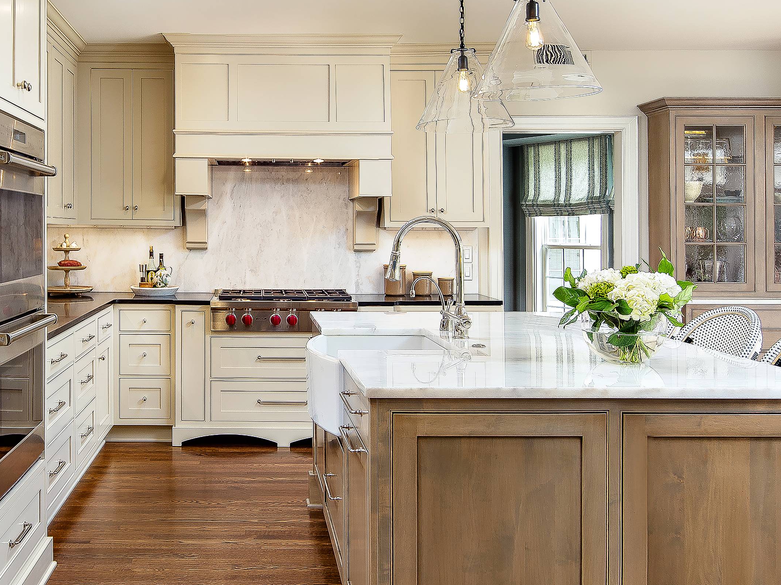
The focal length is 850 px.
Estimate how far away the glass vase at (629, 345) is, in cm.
236.3
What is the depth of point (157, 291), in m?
5.449
